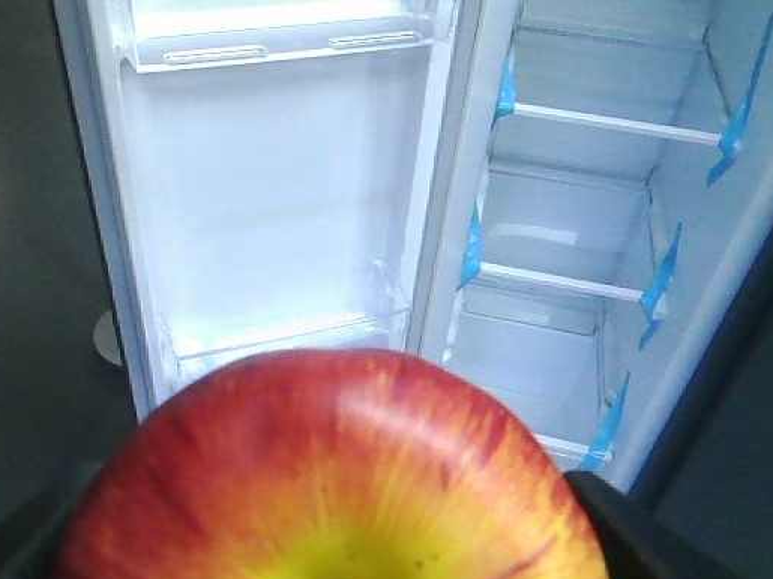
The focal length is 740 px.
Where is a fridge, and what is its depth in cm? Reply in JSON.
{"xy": [529, 195], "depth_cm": 138.7}
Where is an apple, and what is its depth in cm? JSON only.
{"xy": [332, 533], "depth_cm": 8.6}
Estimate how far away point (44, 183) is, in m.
2.401
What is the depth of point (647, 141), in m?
1.278
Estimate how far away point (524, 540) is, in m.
0.087
